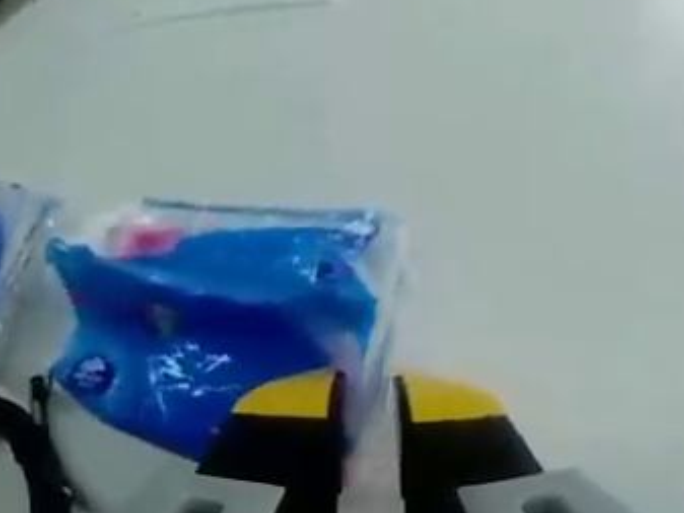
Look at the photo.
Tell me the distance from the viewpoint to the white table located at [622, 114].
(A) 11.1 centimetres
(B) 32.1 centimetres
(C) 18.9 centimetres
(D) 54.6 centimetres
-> (C) 18.9 centimetres
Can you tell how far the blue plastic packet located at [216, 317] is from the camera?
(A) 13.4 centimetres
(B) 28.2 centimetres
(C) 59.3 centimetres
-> (A) 13.4 centimetres
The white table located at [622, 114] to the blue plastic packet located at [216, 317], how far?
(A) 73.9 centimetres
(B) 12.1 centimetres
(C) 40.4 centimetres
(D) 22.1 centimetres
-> (D) 22.1 centimetres
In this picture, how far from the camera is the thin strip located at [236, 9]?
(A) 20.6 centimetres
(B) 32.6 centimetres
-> (B) 32.6 centimetres
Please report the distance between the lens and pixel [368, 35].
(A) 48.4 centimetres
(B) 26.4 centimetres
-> (B) 26.4 centimetres
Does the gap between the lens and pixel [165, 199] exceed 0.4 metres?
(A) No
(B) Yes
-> (A) No
